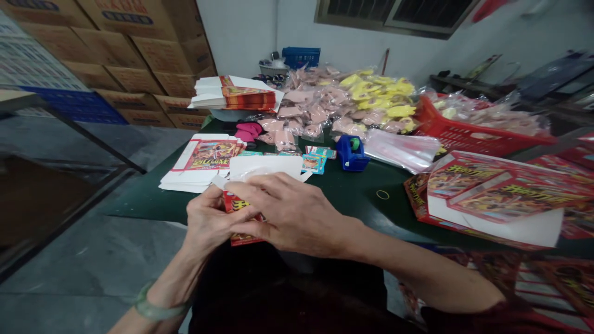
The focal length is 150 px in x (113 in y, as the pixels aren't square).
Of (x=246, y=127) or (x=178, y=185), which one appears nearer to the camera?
(x=178, y=185)

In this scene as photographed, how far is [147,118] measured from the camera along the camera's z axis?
5.441ft

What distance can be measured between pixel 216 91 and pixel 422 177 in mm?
660

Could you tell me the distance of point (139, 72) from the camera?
1.09 m

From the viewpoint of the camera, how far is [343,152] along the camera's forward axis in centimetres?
45.7

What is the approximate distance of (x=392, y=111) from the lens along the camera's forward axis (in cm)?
65.4

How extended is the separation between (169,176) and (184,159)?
0.07 m

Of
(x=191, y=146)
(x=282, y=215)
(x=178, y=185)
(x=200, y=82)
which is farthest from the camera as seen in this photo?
(x=200, y=82)

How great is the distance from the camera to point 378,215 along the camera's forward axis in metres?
0.33

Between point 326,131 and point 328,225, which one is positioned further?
point 326,131

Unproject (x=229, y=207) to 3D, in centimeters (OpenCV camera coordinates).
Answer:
(-7.9, 6.7, 18.5)

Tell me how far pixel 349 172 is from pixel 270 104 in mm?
388

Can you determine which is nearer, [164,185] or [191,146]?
[164,185]

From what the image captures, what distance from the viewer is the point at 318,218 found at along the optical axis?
0.12 metres

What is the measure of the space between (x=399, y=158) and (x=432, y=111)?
28.4 cm

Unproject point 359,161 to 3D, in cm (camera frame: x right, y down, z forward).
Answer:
(17.9, -2.2, 39.6)

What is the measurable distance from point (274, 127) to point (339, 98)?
0.32 meters

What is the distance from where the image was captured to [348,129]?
570 mm

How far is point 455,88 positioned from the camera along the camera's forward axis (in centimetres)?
154.5

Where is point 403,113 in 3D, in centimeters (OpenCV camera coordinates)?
(49.1, -31.8, 65.1)

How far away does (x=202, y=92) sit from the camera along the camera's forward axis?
0.47 meters

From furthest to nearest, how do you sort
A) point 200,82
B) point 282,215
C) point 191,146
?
point 200,82 → point 191,146 → point 282,215

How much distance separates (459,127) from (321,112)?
0.46m
